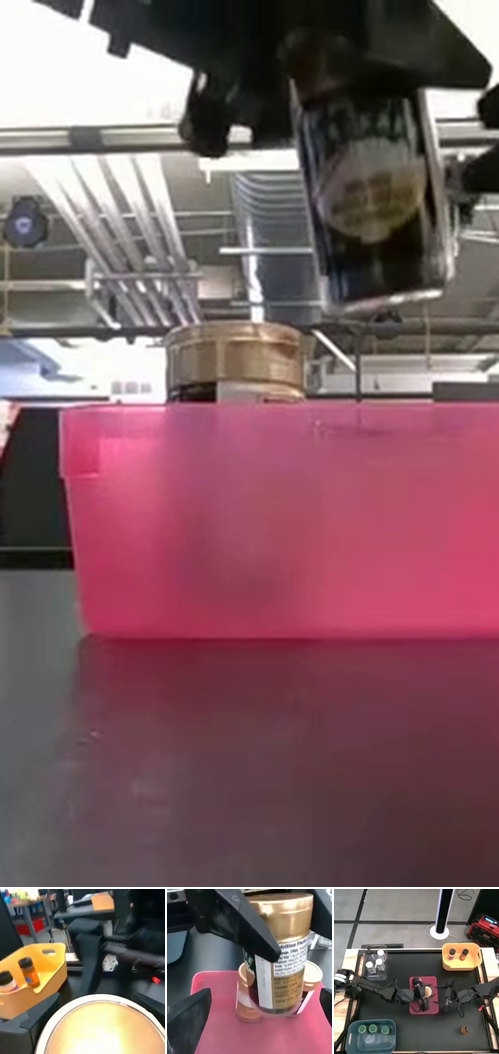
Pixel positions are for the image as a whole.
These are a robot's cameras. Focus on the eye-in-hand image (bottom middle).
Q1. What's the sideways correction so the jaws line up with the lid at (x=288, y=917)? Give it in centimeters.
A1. 1.0 cm to the right

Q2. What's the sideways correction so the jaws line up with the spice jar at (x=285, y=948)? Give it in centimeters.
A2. 1.0 cm to the right

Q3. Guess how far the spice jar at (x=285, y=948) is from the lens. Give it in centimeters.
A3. 10.0 cm

